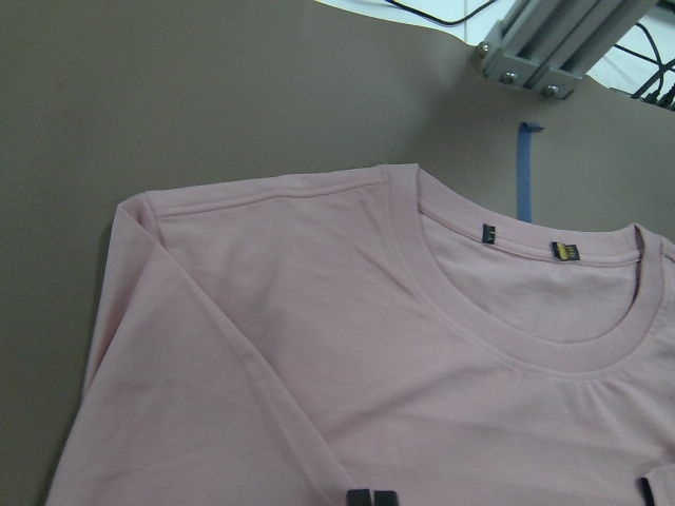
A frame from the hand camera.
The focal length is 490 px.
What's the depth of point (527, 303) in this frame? 28.1 centimetres
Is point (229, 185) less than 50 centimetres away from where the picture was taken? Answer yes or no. yes
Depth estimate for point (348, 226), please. 27.2 centimetres
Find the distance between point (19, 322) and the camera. 21.4 centimetres
